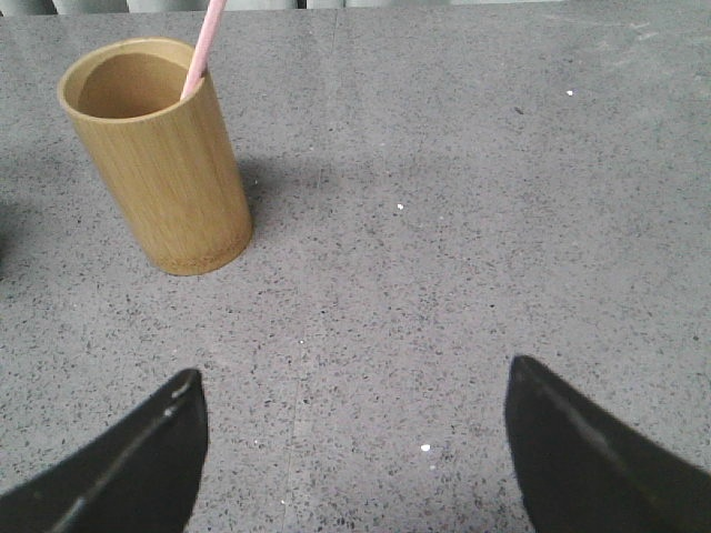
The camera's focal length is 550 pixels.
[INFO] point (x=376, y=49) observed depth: 54.5 cm
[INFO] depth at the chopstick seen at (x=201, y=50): 28.4 cm
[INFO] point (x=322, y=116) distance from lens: 48.0 cm
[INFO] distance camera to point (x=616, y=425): 8.5 cm
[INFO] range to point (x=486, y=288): 35.7 cm
